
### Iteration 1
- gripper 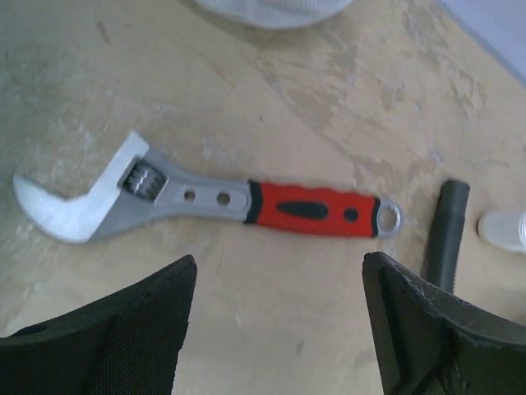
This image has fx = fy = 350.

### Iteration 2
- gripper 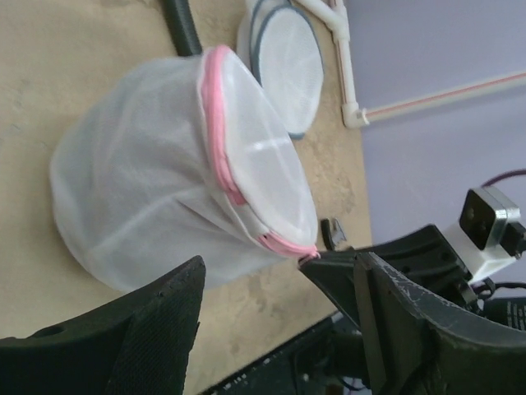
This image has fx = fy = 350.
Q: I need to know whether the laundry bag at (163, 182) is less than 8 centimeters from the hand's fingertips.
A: no
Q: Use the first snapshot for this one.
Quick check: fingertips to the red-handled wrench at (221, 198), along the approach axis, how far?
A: 7.1 centimeters
